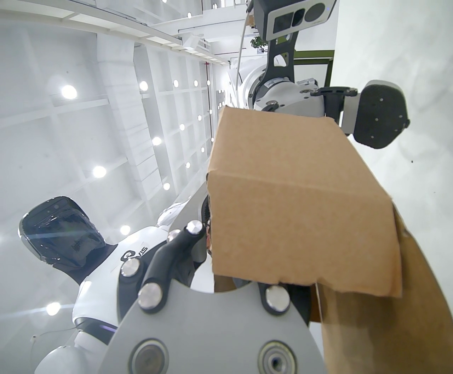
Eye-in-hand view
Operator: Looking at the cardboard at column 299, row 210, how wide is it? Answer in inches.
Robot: It's about 2.8in across.
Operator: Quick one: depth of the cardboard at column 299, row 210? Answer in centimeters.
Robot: 6.1cm or so.
